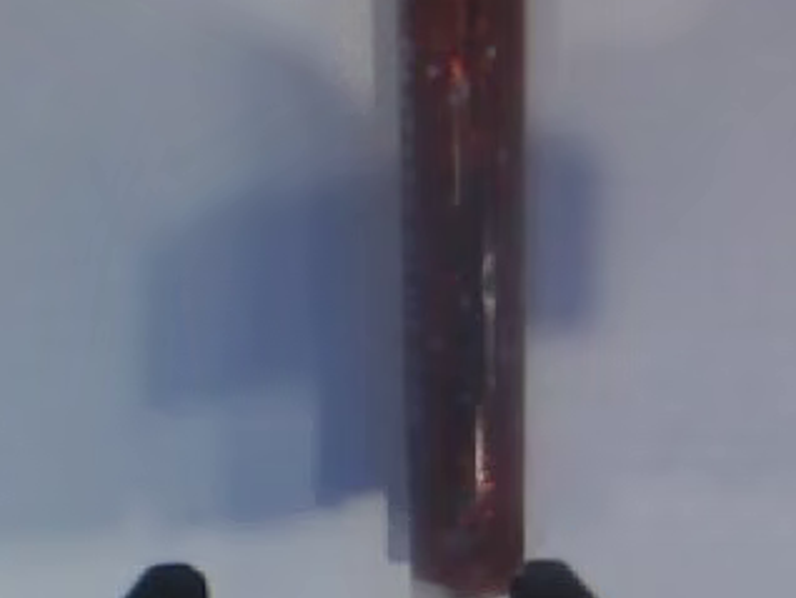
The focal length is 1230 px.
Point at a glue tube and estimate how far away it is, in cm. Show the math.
Location: (461, 216)
Opposite edges: (401, 185), (524, 185)
Apparent size = 524 - 401 = 123 px
Physical size ≈ 1.4 cm
Depth = focal length * physical size / apparent size = 1230 * 1.4 / 123 = 14.0 cm
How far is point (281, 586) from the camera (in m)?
0.15
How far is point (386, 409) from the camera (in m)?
0.15
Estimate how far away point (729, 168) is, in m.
0.15
